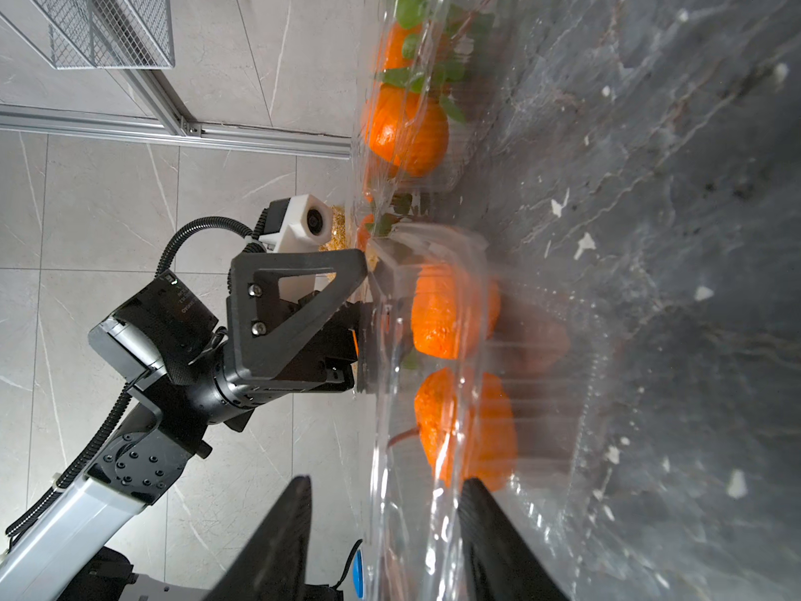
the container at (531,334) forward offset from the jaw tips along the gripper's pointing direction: 8.0 centimeters
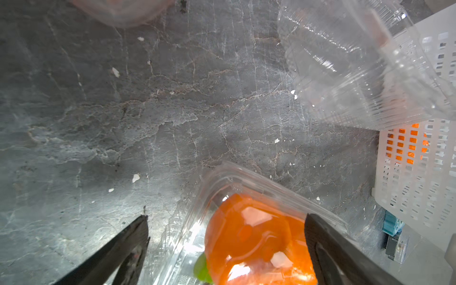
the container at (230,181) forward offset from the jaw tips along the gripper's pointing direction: 5.8 centimeters
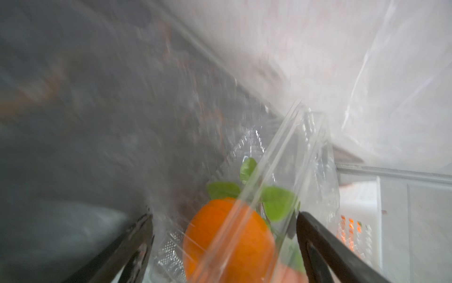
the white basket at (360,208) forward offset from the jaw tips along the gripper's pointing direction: 15.7 centimeters
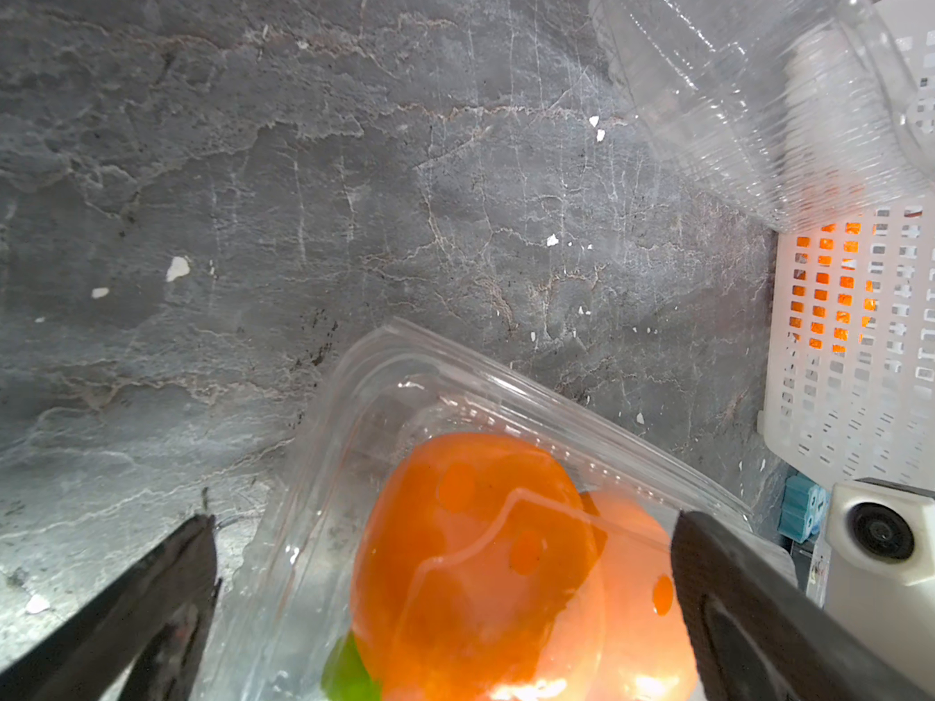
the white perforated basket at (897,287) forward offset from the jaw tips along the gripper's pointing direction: 17.3 centimeters
